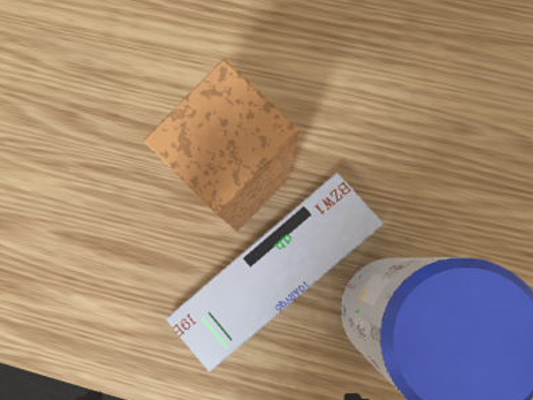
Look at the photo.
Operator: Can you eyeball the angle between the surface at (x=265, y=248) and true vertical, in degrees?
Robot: 90
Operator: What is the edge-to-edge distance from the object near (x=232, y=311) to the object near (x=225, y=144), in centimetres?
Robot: 1.4
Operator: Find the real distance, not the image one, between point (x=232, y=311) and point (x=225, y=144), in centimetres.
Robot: 13.9
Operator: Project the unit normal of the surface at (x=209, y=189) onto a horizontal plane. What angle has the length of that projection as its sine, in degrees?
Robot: 0
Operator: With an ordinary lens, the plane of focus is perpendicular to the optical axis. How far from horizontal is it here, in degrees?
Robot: 7
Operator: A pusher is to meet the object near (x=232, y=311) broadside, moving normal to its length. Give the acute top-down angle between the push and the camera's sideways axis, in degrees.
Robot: 51
